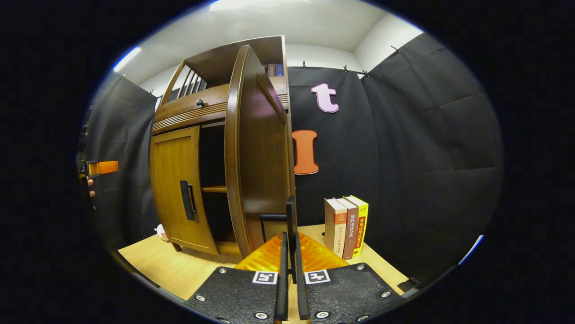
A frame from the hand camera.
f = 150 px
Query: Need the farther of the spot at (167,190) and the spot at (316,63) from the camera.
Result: the spot at (316,63)
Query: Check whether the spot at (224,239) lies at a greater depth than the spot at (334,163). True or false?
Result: false
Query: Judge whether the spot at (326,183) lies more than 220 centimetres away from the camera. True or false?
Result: false
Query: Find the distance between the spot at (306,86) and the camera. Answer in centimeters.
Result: 92.8 centimetres
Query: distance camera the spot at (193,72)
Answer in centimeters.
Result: 58.1 centimetres
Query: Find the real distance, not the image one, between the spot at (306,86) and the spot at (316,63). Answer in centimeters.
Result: 78.7 centimetres
